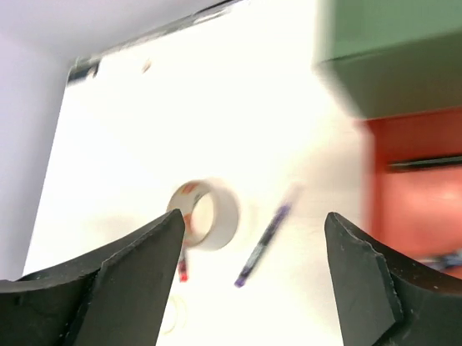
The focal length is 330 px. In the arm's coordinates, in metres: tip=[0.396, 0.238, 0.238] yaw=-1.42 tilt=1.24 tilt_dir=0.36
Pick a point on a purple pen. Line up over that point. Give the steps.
Purple pen: at (284, 208)
Where the gripper would land: (369, 256)
Gap right in the image ≈ -0.092 m
Gap up in the image ≈ 0.058 m
Image right, in the arm's axes = (cos(yaw), sin(yaw)) = (cos(-1.42), sin(-1.42)) = (0.150, -0.989)
Image up, in the arm's axes = (-sin(yaw), cos(yaw)) = (0.989, 0.150)
Move = gap right * image right + gap up * image up = -0.092 * (0.150, -0.989) + 0.058 * (0.989, 0.150) = (0.044, 0.100) m
Goal = tip + move = (0.396, 0.238) + (0.044, 0.100) = (0.440, 0.338) m
Length of the move = sqrt(0.044^2 + 0.100^2) = 0.109 m
Already lined up (within 0.02 m)? 0.109 >= 0.02, so no
